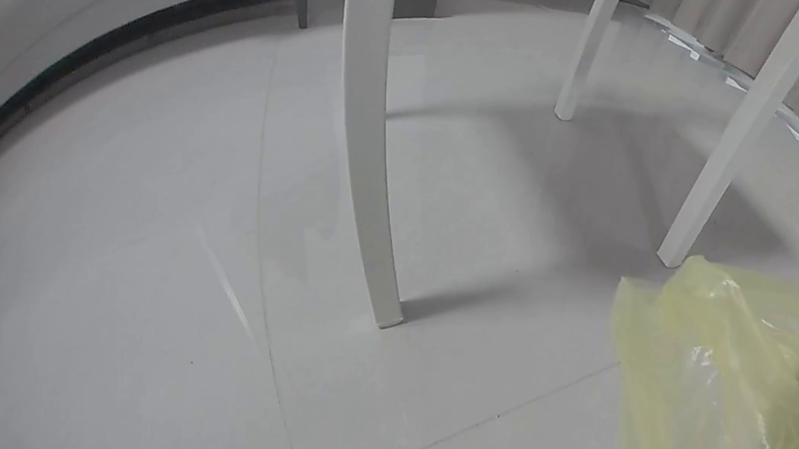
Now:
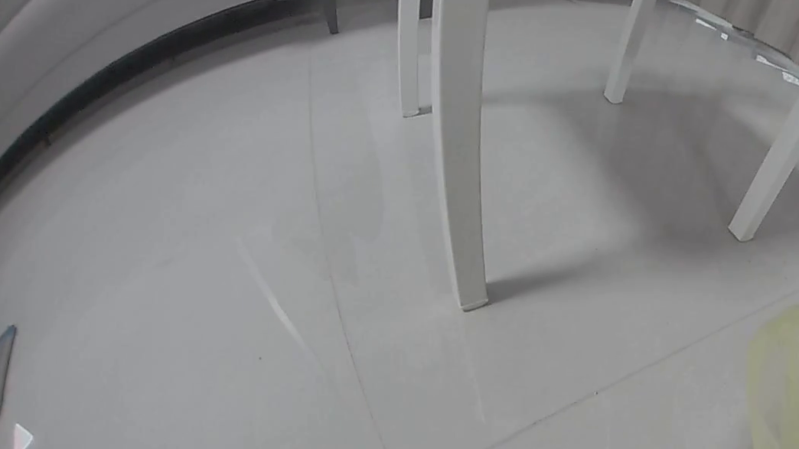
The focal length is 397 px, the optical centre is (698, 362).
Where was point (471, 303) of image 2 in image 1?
[387, 320]
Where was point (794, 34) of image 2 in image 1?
[763, 58]
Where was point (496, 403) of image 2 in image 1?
[401, 421]
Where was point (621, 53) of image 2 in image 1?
[574, 67]
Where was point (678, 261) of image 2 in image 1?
[599, 286]
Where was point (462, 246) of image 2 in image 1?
[375, 267]
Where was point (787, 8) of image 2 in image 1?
[758, 32]
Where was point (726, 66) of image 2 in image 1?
[692, 87]
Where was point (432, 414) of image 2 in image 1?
[341, 428]
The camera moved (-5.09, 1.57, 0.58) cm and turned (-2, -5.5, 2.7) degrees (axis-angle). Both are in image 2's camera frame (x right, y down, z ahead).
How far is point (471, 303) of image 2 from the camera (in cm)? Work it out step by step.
In image 1: (387, 320)
Lens distortion: too large to triangulate
Depth by eye: about 30.7 cm
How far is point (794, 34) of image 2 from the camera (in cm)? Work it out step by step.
In image 1: (763, 58)
Lens distortion: too large to triangulate
Depth by eye: about 124.7 cm
